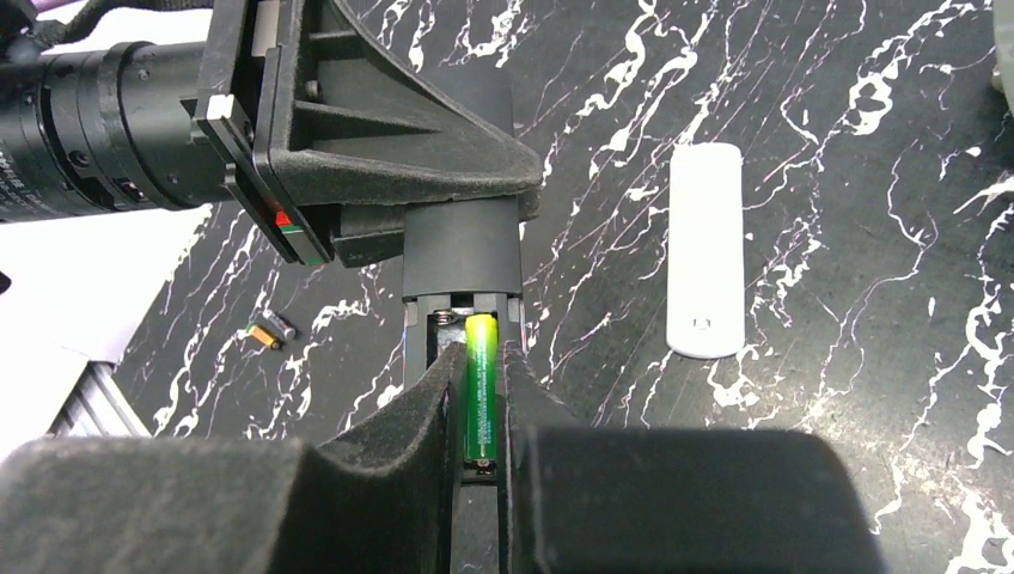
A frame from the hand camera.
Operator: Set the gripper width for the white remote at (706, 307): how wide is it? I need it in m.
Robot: 0.045 m
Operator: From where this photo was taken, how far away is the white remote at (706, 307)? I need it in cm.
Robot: 31.2 cm
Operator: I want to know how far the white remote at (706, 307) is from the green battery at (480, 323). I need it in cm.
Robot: 20.5 cm
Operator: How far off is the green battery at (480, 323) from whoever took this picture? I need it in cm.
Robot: 15.1 cm
